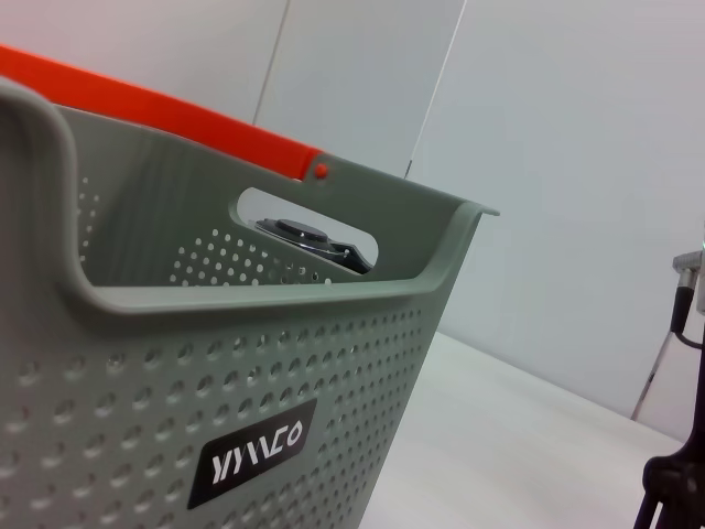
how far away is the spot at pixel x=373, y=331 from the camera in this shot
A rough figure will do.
It's roughly 26 cm from the lens.

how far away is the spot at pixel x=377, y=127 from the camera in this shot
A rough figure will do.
It's roughly 82 cm from the lens.

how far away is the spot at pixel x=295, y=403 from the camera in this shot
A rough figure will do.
It's roughly 22 cm from the lens.

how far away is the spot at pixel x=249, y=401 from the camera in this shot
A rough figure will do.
It's roughly 20 cm from the lens.

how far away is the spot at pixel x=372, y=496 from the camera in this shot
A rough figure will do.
It's roughly 41 cm from the lens.

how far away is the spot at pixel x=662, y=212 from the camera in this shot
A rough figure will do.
It's roughly 78 cm from the lens.

